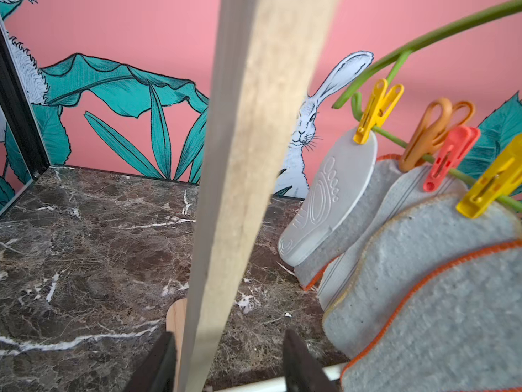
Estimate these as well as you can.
In the gripper frame, the vertical correction needed to align with the smooth pale insole at (343, 175) is 0.007 metres up.
Measured against the claw, the smooth pale insole at (343, 175) lies right.
From where the picture was taken, the felt insole at (475, 335) is about 0.162 metres away.
The forward distance from the fingertips along the approach axis to the smooth pale insole at (343, 175) is 0.162 metres.
Relative to my fingers, the felt insole at (475, 335) is on my right.
